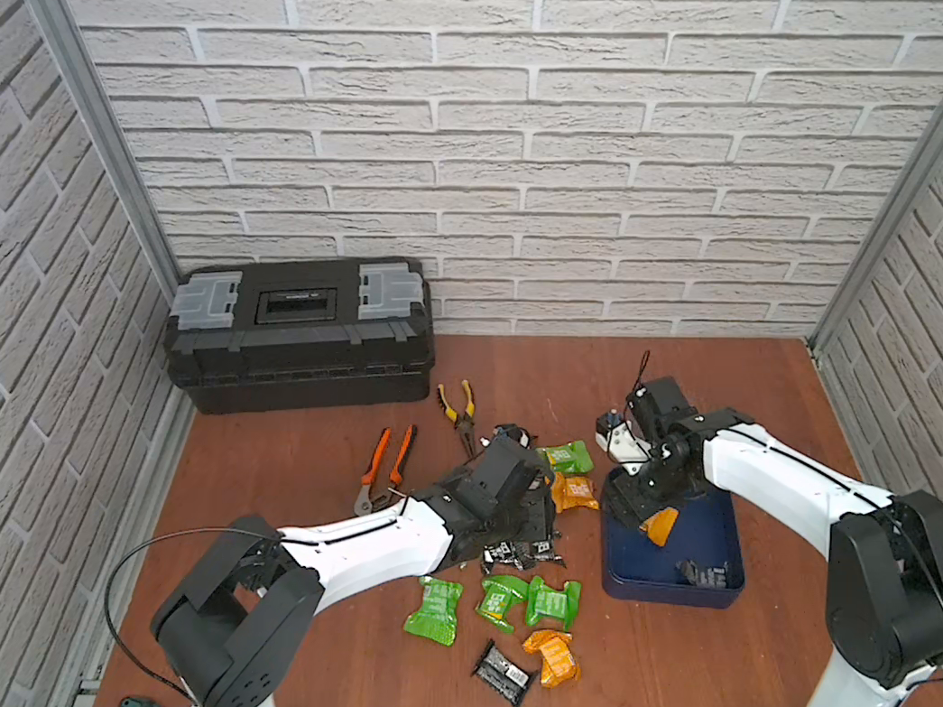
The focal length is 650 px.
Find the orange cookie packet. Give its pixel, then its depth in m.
(558, 664), 0.843 m
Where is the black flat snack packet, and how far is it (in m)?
(501, 674), 0.833 m
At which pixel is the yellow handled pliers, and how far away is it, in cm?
(471, 404), 111.6 cm
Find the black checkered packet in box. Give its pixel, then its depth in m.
(714, 577), 0.911 m
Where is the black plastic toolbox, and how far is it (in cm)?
(281, 334), 99.4 cm
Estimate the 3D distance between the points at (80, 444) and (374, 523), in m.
0.57
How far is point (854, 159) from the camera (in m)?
0.99
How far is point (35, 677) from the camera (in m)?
0.83
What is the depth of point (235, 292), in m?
1.04
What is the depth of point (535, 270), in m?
1.16
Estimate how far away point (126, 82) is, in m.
0.90
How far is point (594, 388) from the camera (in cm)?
115.9
